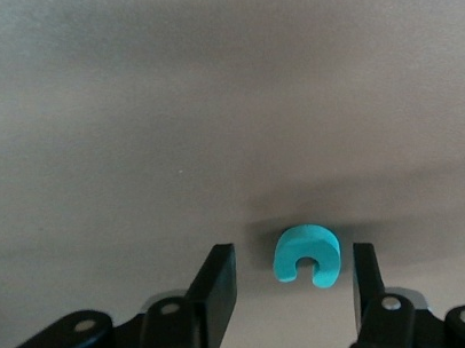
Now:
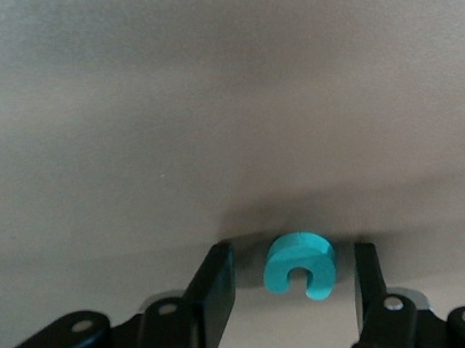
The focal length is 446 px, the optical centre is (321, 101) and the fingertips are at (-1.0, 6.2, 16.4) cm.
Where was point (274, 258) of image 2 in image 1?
[282, 248]
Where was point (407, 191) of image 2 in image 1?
[407, 185]
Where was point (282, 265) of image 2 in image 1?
[291, 255]
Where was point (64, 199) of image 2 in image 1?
[89, 193]
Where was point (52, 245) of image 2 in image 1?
[76, 235]
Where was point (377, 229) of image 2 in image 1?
[379, 219]
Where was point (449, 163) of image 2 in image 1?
[446, 159]
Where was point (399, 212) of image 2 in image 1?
[400, 204]
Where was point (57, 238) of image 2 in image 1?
[82, 229]
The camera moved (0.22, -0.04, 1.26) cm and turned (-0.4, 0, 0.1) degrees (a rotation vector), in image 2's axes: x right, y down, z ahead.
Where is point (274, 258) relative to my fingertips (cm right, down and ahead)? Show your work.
In image 1: (282, 248)
Lens distortion: small
Corrected for the turn = (282, 248) rotated by (0.4, 0, -0.1) degrees = (282, 245)
Shift in y = 245 - 258 = -13 px
Pixels from centre = 245 - 101 = 144 px
Depth = (focal length * move down - pixels from centre * move ahead) / shift = (446 * (-0.04) - 144 * 1.26) / (-13) = (-17.84 - 181.44) / (-13) = -199.28 / (-13) = 15.3 cm
Right of the camera = (x - centre x) * depth / focal length = (274 - 321) * 15.3 / 446 = -1.6 cm
Down from the camera = (y - centre y) * depth / focal length = (258 - 101) * 15.3 / 446 = 5.4 cm
From the fingertips = (right, down, depth) - fingertips = (-1.6, 5.4, 15.3) - (-1.0, 6.2, 16.4) = (-0.6, -0.8, -1.1) cm
Would closing now pinch that exact spot? yes
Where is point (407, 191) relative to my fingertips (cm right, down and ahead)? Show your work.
In image 1: (407, 185)
Lens distortion: small
Corrected for the turn = (407, 185) rotated by (0.4, 0, -0.1) degrees = (407, 182)
Shift in y = 182 - 191 = -9 px, too small to triangulate
Depth by eye ~ 15.2 cm
Right of the camera = (x - centre x) * depth / focal length = (407 - 321) * 15.2 / 446 = 2.9 cm
Down from the camera = (y - centre y) * depth / focal length = (191 - 101) * 15.2 / 446 = 3.1 cm
From the fingertips = (right, down, depth) - fingertips = (2.9, 3.1, 15.2) - (-1.0, 6.2, 16.4) = (3.9, -3.1, -1.2) cm
Would closing now pinch that exact spot? no
